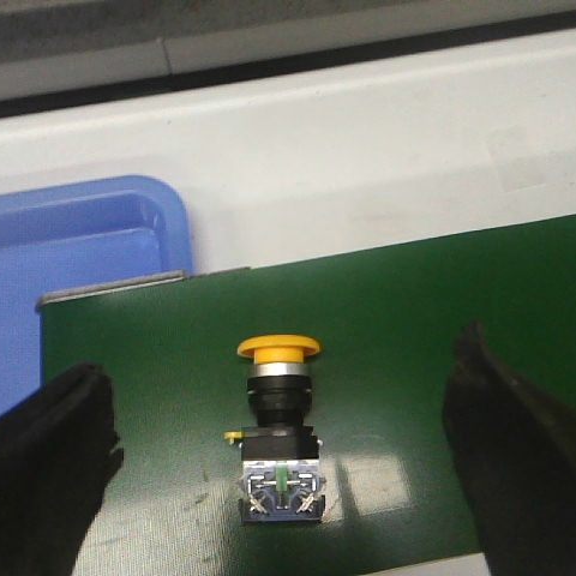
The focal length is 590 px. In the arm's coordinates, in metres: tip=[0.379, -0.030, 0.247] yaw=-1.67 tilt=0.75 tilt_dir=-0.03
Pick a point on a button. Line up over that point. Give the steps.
Button: pixel (277, 425)
Spot straight below the gripper: (284, 474)
Gap right in the image: about -0.004 m
Gap up in the image: about 0.020 m
Image right, in the arm's axes = (cos(yaw), sin(yaw)) = (cos(-1.67), sin(-1.67)) = (-0.099, -0.995)
Image up, in the arm's axes = (-sin(yaw), cos(yaw)) = (0.995, -0.099)
Move = gap right * image right + gap up * image up = -0.004 * (-0.099, -0.995) + 0.020 * (0.995, -0.099) = (0.020, 0.002) m
New position = tip + move = (0.379, -0.030) + (0.020, 0.002) = (0.399, -0.028) m
Distance to move = sqrt(0.020^2 + 0.002^2) = 0.02010 m
Already lined up (within 0.02 m)? 0.02010 >= 0.02, so no
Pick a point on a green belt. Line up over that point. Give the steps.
Green belt: pixel (493, 312)
Spot straight below the gripper: (284, 474)
Gap right in the image: about 0.099 m
Gap up in the image: about 0.076 m
Image right, in the arm's axes = (cos(yaw), sin(yaw)) = (cos(-1.67), sin(-1.67)) = (-0.099, -0.995)
Image up, in the arm's axes = (-sin(yaw), cos(yaw)) = (0.995, -0.099)
Move = gap right * image right + gap up * image up = 0.099 * (-0.099, -0.995) + 0.076 * (0.995, -0.099) = (0.066, -0.106) m
New position = tip + move = (0.379, -0.030) + (0.066, -0.106) = (0.445, -0.136) m
Distance to move = sqrt(0.066^2 + (-0.106)^2) = 0.125 m
Already lined up (within 0.02 m)? 0.125 >= 0.02, so no
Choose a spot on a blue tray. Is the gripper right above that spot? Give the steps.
Blue tray: pixel (27, 325)
Spot straight below the gripper: (284, 474)
Gap right in the image: about -0.158 m
Gap up in the image: about 0.087 m
Image right, in the arm's axes = (cos(yaw), sin(yaw)) = (cos(-1.67), sin(-1.67)) = (-0.099, -0.995)
Image up, in the arm's axes = (-sin(yaw), cos(yaw)) = (0.995, -0.099)
Move = gap right * image right + gap up * image up = -0.158 * (-0.099, -0.995) + 0.087 * (0.995, -0.099) = (0.102, 0.149) m
New position = tip + move = (0.379, -0.030) + (0.102, 0.149) = (0.481, 0.119) m
Distance to move = sqrt(0.102^2 + 0.149^2) = 0.181 m
Lined up (within 0.02 m)? 0.181 >= 0.02, so no
